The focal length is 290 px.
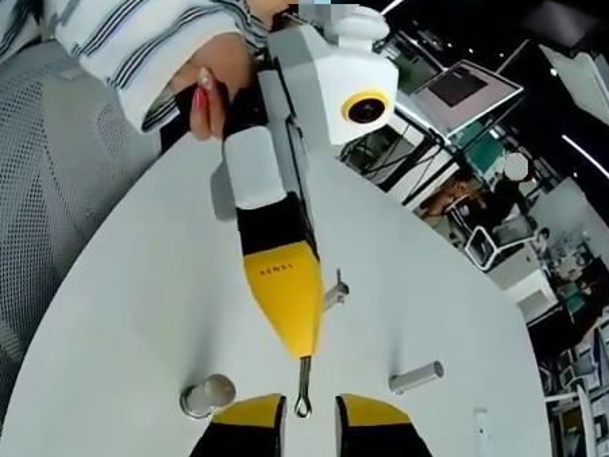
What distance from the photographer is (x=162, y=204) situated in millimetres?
277

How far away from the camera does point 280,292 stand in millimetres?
105

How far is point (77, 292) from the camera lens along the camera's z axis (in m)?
0.172

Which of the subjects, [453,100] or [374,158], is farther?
[374,158]

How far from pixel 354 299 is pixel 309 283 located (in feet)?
0.844

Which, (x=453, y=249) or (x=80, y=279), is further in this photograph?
(x=453, y=249)

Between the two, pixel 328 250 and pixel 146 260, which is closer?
pixel 146 260

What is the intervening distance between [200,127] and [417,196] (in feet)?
7.496

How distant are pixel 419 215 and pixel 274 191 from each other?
2.397 metres

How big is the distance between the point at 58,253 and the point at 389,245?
1.562 feet

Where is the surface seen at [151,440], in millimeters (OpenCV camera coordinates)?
(-107, 142, 136)

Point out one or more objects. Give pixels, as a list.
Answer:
- cotter pin [305, 394]

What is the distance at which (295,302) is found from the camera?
10.4 centimetres

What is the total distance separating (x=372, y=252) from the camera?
438 mm

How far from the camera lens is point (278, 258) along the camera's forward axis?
0.350ft

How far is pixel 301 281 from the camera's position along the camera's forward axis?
0.105 metres

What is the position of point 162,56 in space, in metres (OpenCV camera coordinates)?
(-0.080, -0.105, 0.131)

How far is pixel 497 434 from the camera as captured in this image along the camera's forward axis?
0.334 m
